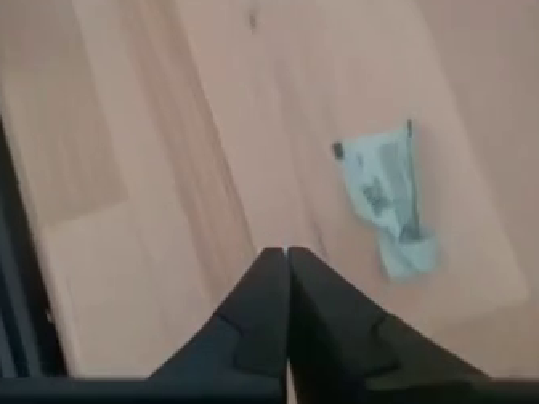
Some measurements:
Prompt: Work out how far left or right the crumpled packet is from the claw.
Response: Right 4.6 centimeters.

Prompt: How far is it, along the gripper's heading, from the fingertips to the crumpled packet?
Response: 8.8 centimeters.

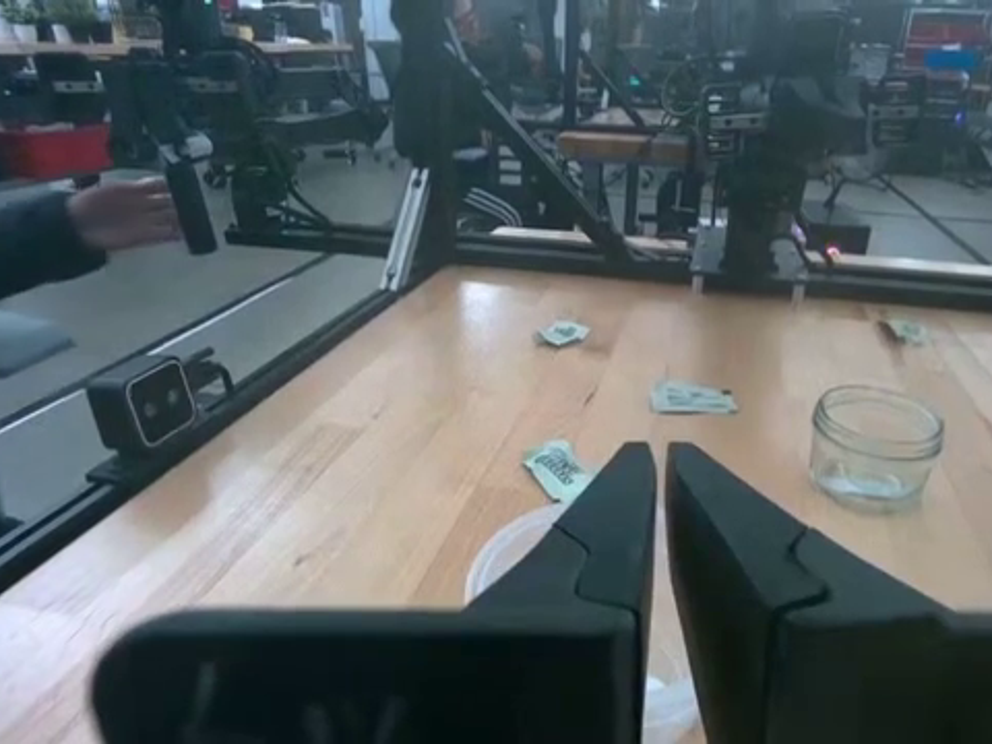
Prompt: Work out how far left or right the packet located at (559, 470) is from the claw.
Response: Left 3.1 centimeters.

Prompt: How far is it, along the gripper's heading, from the fingertips to the jar located at (877, 445)?
Response: 23.1 centimeters.

